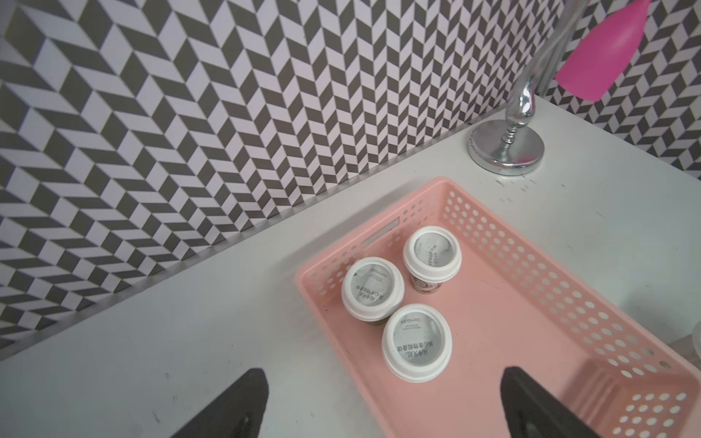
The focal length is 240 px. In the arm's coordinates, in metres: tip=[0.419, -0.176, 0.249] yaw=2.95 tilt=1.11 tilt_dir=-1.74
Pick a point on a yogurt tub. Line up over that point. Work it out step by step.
Yogurt tub: pixel (432, 247)
Where the gripper would land: (378, 404)
Error right in the picture ≈ 0.075 m
Error up in the picture ≈ 0.158 m
Picture right, in the arm's axes = (cos(yaw), sin(yaw)) = (cos(2.95), sin(2.95)) = (-0.982, 0.190)
Picture up, in the arm's axes = (-sin(yaw), cos(yaw)) = (-0.190, -0.982)
Move = error right * picture right + error up * picture up = 0.075 * (-0.982, 0.190) + 0.158 * (-0.190, -0.982) = (-0.104, -0.141) m
Goal = tip + move = (0.419, -0.176) + (-0.104, -0.141) = (0.315, -0.317) m
Length of the move = sqrt((-0.104)^2 + (-0.141)^2) = 0.175 m
Lined up to begin with (within 0.02 m)? 0.175 >= 0.02, so no
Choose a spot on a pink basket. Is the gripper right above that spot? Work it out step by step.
Pink basket: pixel (527, 318)
Where the gripper would land: (378, 404)
Error right in the picture ≈ 0.201 m
Error up in the picture ≈ 0.094 m
Picture right, in the arm's axes = (cos(yaw), sin(yaw)) = (cos(2.95), sin(2.95)) = (-0.982, 0.190)
Picture up, in the arm's axes = (-sin(yaw), cos(yaw)) = (-0.190, -0.982)
Move = error right * picture right + error up * picture up = 0.201 * (-0.982, 0.190) + 0.094 * (-0.190, -0.982) = (-0.215, -0.054) m
Goal = tip + move = (0.419, -0.176) + (-0.215, -0.054) = (0.204, -0.230) m
Length of the move = sqrt((-0.215)^2 + (-0.054)^2) = 0.222 m
Lined up (within 0.02 m)? 0.222 >= 0.02, so no
